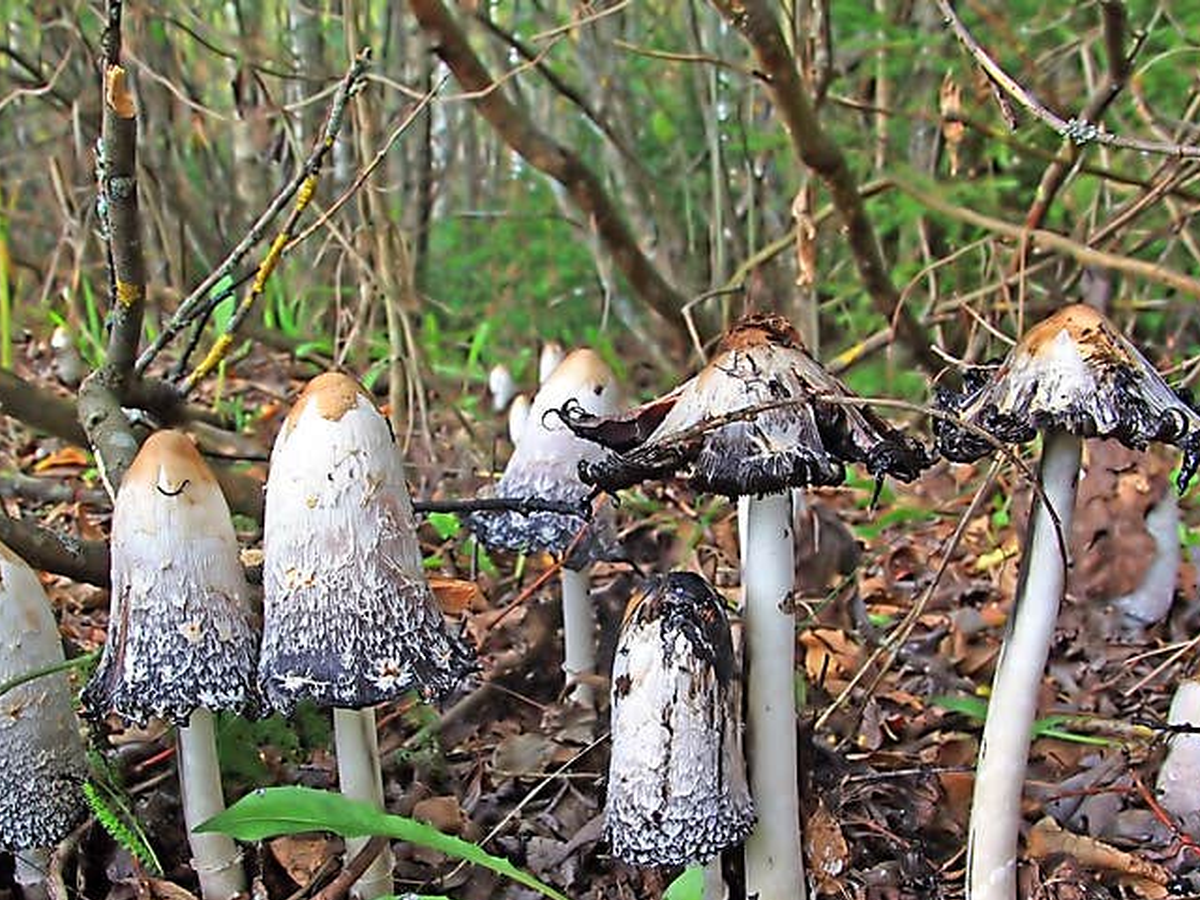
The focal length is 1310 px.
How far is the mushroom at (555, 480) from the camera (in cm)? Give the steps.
Edge pixels: (591, 348), (573, 699)
Actual size ≈ 14.0 cm
Apparent size = √((591 - 573)² + (699 - 348)²) = 351 px
Distance from the camera = focal length · actual size / apparent size = 1310 · 14.0 / 351 = 52.3 cm
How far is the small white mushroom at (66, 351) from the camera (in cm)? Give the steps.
Edge pixels: (53, 330), (78, 384)
Actual size ≈ 3.3 cm
Apparent size = √((78 - 53)² + (384 - 330)²) = 60 px
Distance from the camera = focal length · actual size / apparent size = 1310 · 3.3 / 60 = 72.0 cm
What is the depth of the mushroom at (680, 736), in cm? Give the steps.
Edge pixels: (680, 571), (679, 867)
Actual size ≈ 9.1 cm
Apparent size = √((680 - 679)² + (867 - 571)²) = 296 px
Distance from the camera = focal length · actual size / apparent size = 1310 · 9.1 / 296 = 40.3 cm
